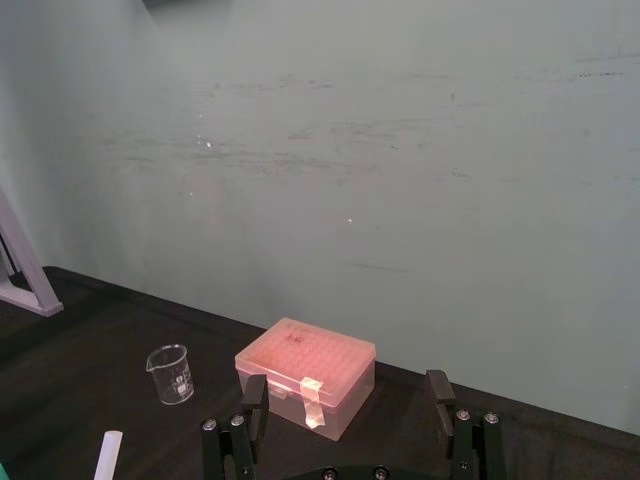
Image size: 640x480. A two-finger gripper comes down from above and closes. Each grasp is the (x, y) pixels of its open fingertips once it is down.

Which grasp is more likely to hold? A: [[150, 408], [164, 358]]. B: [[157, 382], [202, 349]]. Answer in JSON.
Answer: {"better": "A", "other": "finger_hits_object"}

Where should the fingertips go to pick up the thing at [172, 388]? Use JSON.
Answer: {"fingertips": [[142, 390], [201, 368]]}

